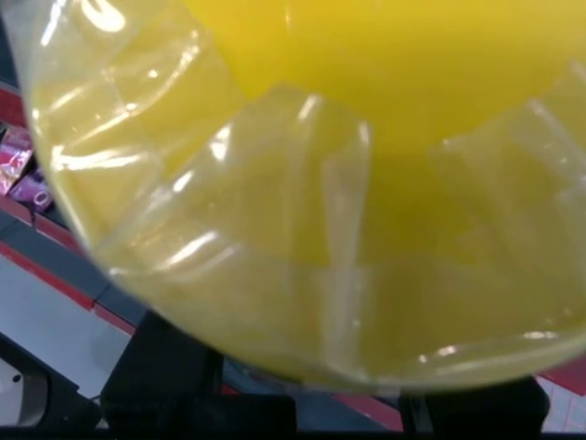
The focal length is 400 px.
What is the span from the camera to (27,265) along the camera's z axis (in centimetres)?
123.6

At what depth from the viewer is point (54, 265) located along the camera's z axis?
120.2 centimetres

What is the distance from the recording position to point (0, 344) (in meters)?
0.391

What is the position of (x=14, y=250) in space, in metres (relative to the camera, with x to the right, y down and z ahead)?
(-0.904, 0.100, 1.239)

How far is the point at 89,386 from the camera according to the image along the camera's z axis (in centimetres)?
111.9

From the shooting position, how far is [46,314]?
1.218 m

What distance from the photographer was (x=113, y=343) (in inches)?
46.03

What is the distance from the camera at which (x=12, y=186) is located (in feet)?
2.817

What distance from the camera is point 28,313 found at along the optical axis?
1.222m

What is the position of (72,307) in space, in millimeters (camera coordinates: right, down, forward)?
(-701, 277, 1224)

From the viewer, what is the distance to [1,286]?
4.162ft
